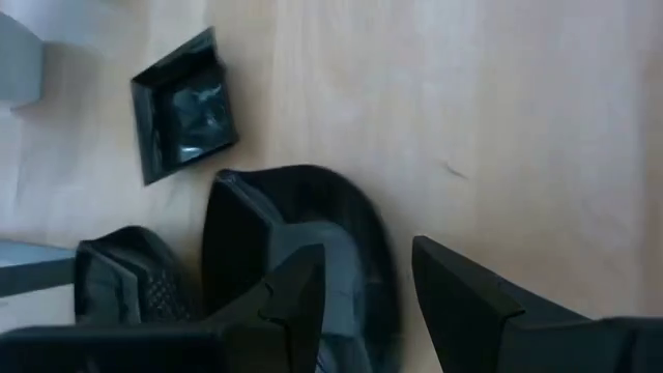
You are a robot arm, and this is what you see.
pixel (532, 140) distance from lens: 116 mm.
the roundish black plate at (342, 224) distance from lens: 133 mm.
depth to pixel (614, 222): 104 mm.
